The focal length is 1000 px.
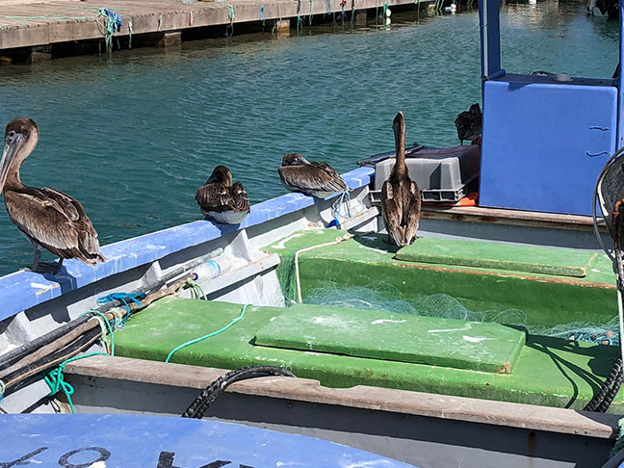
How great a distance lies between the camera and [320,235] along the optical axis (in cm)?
795

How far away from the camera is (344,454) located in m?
4.18

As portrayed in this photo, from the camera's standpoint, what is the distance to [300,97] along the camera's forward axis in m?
19.6

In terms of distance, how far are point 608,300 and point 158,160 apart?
925 centimetres

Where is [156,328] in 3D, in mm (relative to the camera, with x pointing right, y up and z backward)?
(-894, -545, -5818)

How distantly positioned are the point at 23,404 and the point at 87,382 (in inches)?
13.4

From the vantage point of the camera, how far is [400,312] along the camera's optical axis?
690 cm

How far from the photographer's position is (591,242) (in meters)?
7.70

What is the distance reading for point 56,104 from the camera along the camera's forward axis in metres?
18.0

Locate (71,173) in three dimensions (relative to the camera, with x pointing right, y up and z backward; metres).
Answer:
(-3.26, 0.82, -13.68)

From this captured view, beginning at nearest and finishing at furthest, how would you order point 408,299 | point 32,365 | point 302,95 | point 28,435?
point 28,435
point 32,365
point 408,299
point 302,95

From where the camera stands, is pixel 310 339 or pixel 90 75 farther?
pixel 90 75

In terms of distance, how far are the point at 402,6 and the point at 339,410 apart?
3261 cm

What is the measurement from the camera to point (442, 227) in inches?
327

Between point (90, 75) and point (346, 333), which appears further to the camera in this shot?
point (90, 75)

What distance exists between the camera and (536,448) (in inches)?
184

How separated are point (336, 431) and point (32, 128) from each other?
2796mm

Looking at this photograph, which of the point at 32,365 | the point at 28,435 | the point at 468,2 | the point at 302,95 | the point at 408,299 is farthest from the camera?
the point at 468,2

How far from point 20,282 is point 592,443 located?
125 inches

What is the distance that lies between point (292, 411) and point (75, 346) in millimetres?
1295

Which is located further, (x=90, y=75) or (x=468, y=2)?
(x=468, y=2)

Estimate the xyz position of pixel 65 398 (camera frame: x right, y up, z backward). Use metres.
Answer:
(-1.34, -0.89, -5.51)

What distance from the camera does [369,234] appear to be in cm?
815
